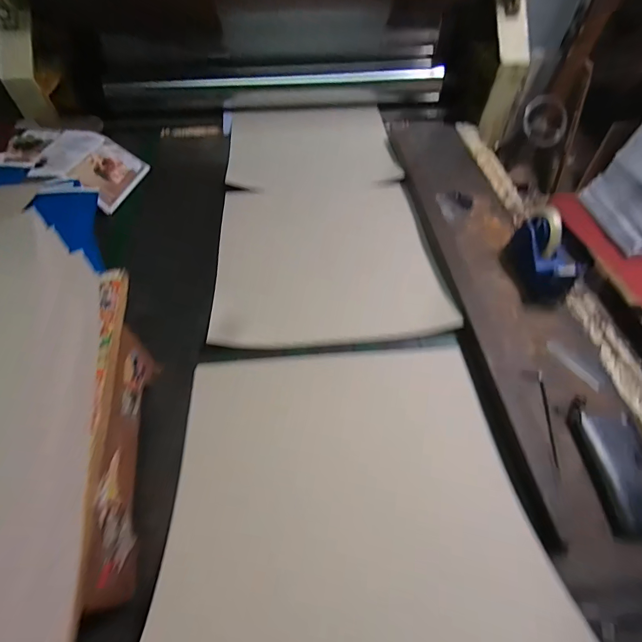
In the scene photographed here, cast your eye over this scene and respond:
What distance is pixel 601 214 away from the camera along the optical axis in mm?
1867

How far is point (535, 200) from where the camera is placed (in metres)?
2.263

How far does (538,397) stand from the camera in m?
0.564

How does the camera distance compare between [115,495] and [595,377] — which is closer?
[115,495]

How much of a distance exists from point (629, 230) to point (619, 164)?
1.089 ft

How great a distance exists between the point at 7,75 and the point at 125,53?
31.0 cm

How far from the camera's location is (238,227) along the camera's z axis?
2.655 feet

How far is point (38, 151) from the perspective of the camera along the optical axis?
831mm

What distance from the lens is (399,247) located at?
0.785m

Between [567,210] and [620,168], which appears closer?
[620,168]

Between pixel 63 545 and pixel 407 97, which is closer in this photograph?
pixel 63 545

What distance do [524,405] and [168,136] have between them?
44.02 inches

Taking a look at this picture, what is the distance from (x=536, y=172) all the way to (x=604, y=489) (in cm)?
223.4

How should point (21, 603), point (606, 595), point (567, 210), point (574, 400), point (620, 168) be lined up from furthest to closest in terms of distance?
point (567, 210) > point (620, 168) > point (574, 400) > point (606, 595) > point (21, 603)

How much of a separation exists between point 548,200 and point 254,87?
6.273 ft

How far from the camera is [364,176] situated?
0.901m

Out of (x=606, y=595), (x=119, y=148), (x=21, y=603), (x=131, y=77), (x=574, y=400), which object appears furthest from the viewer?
(x=131, y=77)

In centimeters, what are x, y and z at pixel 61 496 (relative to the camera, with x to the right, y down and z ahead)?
(-25.1, 16.9, 34.6)

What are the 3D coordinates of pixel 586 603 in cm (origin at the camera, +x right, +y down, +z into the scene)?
(30.0, 31.9, 40.5)

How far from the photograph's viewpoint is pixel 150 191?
87.9 cm

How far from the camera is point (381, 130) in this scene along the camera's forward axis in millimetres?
1060

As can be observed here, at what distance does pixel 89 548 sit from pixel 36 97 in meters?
1.072

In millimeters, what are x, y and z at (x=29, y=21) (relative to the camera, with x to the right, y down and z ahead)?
(-683, -702, 839)
